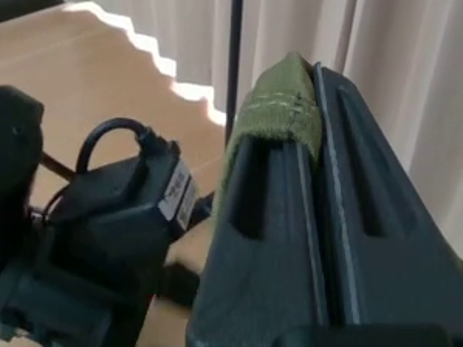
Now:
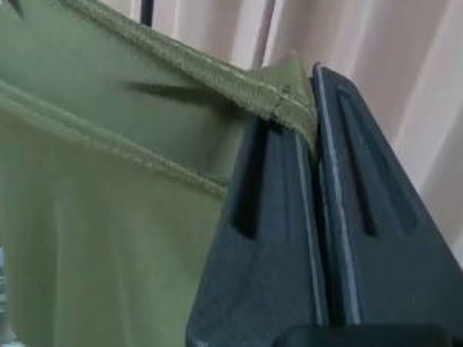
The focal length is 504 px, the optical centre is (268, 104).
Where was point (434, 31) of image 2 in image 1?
out of view
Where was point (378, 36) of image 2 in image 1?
out of view
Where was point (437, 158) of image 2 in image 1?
out of view
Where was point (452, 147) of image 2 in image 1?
out of view
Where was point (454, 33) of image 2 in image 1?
out of view
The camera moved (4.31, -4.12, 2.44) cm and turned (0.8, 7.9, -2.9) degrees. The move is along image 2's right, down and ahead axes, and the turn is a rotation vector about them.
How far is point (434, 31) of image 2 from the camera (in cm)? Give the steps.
Match in image 1: out of view, so can't triangulate
Estimated depth ≈ 71.6 cm
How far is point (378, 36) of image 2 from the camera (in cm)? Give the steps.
Match in image 1: out of view, so can't triangulate
Estimated depth ≈ 78.2 cm
